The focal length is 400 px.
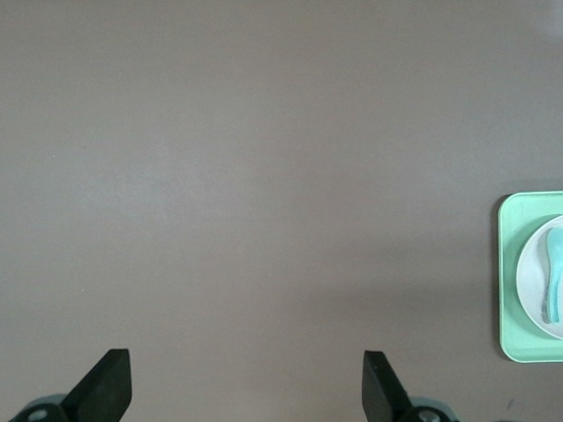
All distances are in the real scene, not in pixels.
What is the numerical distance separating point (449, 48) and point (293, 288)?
44.6 cm

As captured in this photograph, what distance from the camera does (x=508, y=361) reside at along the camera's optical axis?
0.620 meters

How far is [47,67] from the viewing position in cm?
61.5

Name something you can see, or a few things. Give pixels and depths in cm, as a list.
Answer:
- tray (507, 283): 61.8 cm

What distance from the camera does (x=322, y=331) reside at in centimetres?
61.5

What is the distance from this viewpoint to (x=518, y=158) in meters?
0.627

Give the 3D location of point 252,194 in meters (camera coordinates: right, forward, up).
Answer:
(-0.046, 0.617, 0.026)

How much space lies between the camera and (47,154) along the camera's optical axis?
612 millimetres

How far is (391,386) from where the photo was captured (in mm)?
120

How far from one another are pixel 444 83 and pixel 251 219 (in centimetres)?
36.7

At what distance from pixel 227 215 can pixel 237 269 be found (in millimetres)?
86

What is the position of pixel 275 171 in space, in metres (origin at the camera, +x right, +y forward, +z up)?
(-0.009, 0.618, 0.060)

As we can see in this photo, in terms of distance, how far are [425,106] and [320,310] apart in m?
0.358

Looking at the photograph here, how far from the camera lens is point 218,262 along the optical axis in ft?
2.012

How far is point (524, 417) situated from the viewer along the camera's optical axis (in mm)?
619
